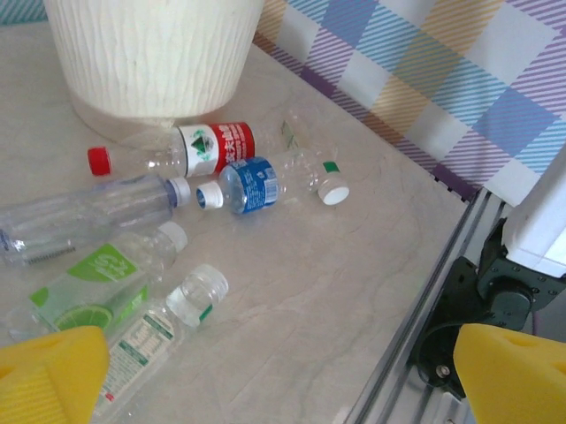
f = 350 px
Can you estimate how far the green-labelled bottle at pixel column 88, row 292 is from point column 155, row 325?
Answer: 5.9 centimetres
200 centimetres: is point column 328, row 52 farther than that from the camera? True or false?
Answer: false
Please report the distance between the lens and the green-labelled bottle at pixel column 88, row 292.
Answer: 27.7 centimetres
